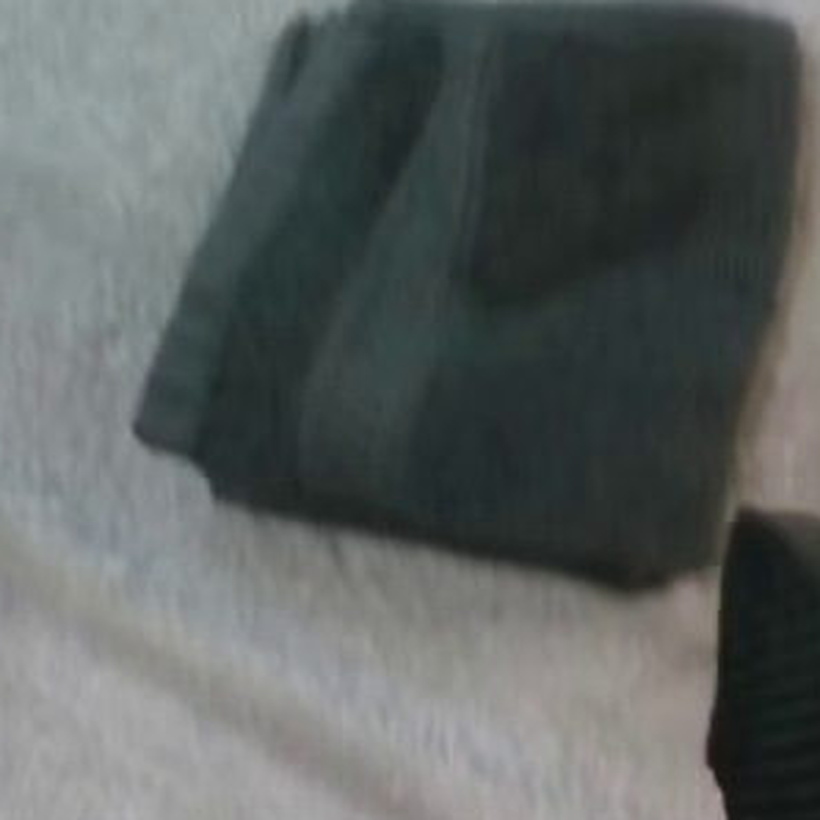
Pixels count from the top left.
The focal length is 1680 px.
width of the dark grey-green cloth towel located at [470, 313] in scene:
14.8 cm
